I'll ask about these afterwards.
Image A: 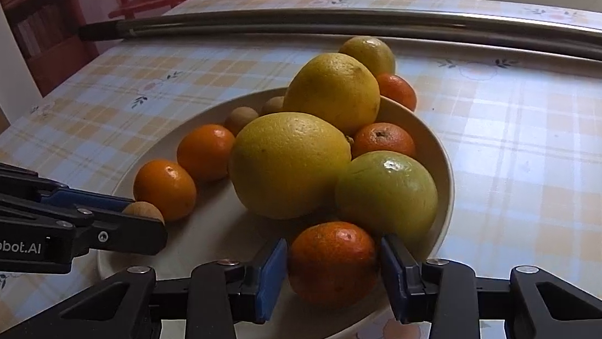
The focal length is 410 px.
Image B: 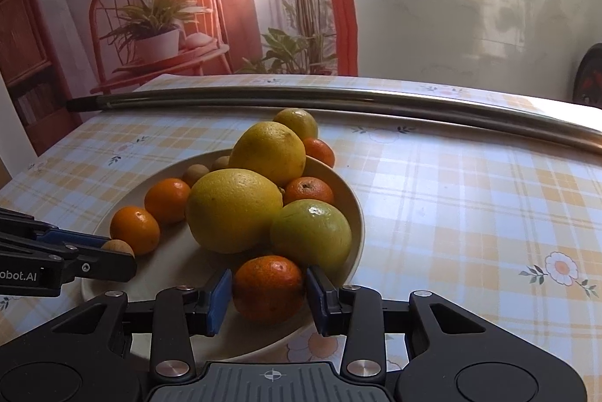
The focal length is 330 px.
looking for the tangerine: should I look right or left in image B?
left
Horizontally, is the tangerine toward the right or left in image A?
left
